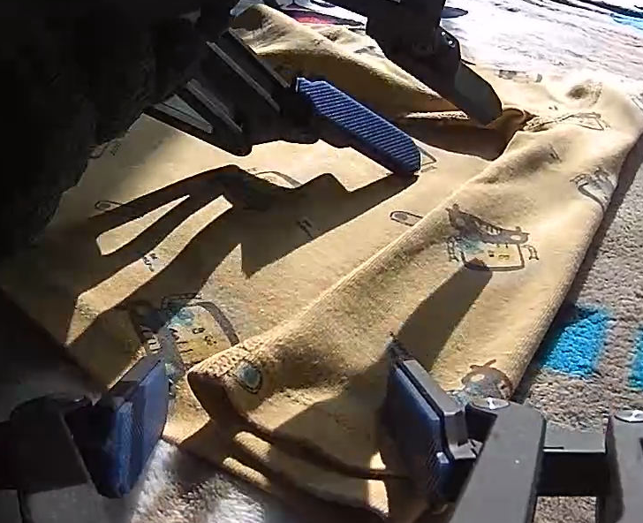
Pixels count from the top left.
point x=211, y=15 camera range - 180 millimetres.
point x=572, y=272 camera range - 204 millimetres.
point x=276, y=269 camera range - 201 millimetres.
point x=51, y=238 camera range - 203 millimetres.
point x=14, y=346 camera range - 168 millimetres.
